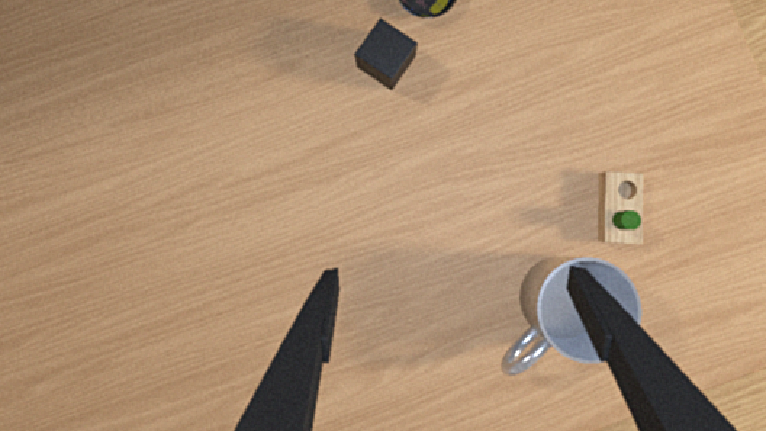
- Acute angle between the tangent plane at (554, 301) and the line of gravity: 90°
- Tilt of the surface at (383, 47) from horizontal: 0°
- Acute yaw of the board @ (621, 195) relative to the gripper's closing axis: 86°
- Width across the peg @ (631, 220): 16 mm
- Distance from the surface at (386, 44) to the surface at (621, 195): 243 mm
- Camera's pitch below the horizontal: 89°
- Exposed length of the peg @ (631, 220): 19 mm
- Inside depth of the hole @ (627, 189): 11 mm
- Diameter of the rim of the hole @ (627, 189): 16 mm
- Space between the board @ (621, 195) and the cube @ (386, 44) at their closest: 194 mm
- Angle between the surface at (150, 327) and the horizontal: 0°
